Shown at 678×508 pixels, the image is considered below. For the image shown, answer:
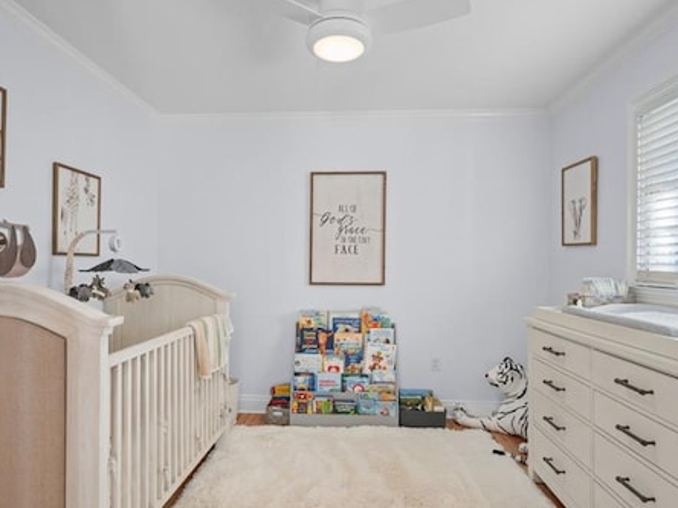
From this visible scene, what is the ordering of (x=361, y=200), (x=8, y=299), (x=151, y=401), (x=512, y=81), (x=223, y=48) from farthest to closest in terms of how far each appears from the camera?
(x=361, y=200), (x=512, y=81), (x=223, y=48), (x=151, y=401), (x=8, y=299)

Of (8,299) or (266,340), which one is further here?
(266,340)

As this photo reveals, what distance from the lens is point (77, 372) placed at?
1.35 meters

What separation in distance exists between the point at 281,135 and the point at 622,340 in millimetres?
2765

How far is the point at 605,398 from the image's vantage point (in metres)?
1.66

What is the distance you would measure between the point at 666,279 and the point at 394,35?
72.2 inches

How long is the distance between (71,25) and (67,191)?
34.1 inches

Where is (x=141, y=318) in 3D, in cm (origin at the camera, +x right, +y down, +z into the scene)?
(-123, 40, 266)

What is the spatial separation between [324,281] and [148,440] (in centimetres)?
190

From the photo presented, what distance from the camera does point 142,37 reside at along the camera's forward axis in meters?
2.32

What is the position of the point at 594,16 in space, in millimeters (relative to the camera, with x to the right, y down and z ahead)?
(1231, -1147, 2138)

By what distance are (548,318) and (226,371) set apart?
76.7 inches

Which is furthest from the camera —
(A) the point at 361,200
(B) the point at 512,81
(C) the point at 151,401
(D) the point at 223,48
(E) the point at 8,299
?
(A) the point at 361,200

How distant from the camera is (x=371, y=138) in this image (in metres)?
3.50

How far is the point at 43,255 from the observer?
7.47 feet

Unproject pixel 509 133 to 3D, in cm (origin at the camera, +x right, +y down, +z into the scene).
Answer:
(133, -94, 345)

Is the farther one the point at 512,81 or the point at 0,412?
the point at 512,81

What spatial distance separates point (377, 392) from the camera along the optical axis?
10.4 feet

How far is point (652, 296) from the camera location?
2242 mm

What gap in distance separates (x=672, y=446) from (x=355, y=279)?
2.36 meters

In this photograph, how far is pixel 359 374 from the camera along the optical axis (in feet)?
10.6

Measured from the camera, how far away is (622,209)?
249 cm

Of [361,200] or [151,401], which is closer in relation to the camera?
[151,401]
